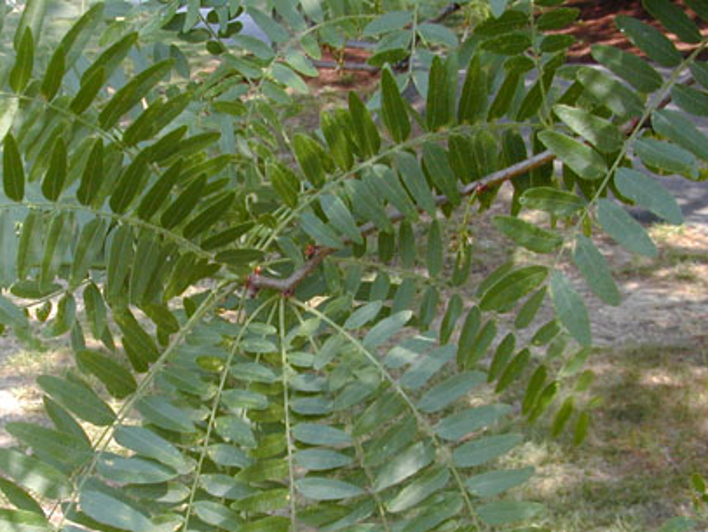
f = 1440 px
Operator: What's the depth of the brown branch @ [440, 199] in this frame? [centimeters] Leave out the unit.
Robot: 63.9
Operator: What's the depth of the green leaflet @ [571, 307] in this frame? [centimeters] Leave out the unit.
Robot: 51.1
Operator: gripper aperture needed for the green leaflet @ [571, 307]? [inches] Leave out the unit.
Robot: 0.4
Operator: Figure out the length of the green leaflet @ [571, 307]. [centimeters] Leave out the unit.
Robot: 3.0
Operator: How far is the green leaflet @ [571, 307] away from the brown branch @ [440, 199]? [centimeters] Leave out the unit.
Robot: 14.1
